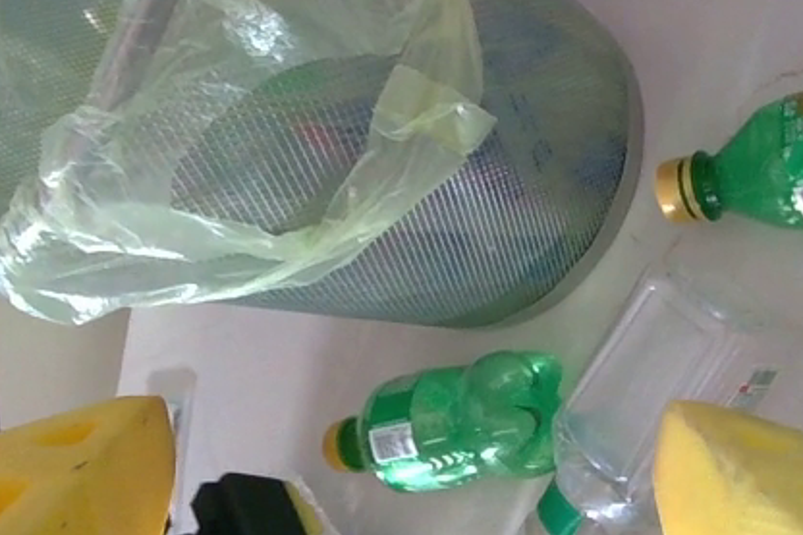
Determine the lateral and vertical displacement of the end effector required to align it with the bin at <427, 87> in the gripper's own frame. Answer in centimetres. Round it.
1 cm right / 3 cm down

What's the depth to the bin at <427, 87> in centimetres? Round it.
about 27 cm

